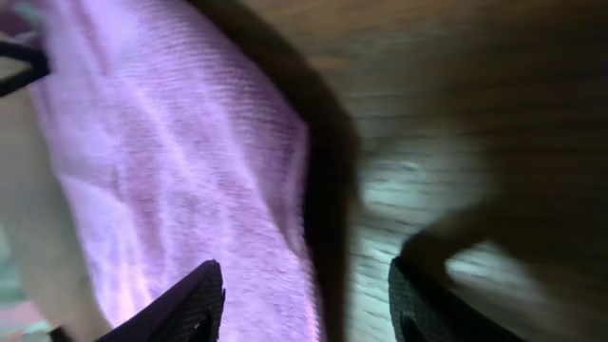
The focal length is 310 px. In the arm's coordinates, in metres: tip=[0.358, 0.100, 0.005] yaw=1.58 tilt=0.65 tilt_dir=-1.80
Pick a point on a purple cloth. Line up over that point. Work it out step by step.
Purple cloth: pixel (174, 129)
Spot straight below the gripper: (335, 254)
Error right in the image ≈ -0.084 m
Error up in the image ≈ 0.038 m
Image right, in the arm's axes = (cos(yaw), sin(yaw)) = (cos(1.58), sin(1.58)) = (-0.009, 1.000)
Image up, in the arm's axes = (-sin(yaw), cos(yaw)) = (-1.000, -0.009)
Move = error right · image right + error up · image up = -0.084 · (-0.009, 1.000) + 0.038 · (-1.000, -0.009) = (-0.037, -0.084) m
New position = tip + move = (0.358, 0.100) + (-0.037, -0.084) = (0.321, 0.016) m
Distance to move = √((-0.037)² + (-0.084)²) = 0.092 m
Lined up to begin with (within 0.02 m)? 0.092 ≥ 0.02, so no
